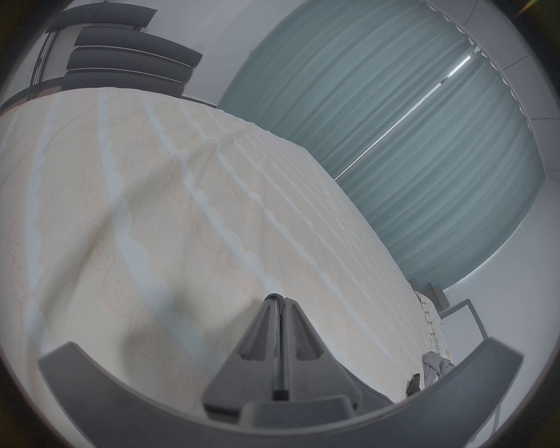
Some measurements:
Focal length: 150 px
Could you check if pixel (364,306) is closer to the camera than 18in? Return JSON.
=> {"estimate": true}
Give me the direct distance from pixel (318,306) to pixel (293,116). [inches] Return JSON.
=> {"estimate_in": 60.5}
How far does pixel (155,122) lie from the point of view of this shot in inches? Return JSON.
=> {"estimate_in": 5.6}
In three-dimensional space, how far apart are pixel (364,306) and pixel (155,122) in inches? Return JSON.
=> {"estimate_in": 16.8}
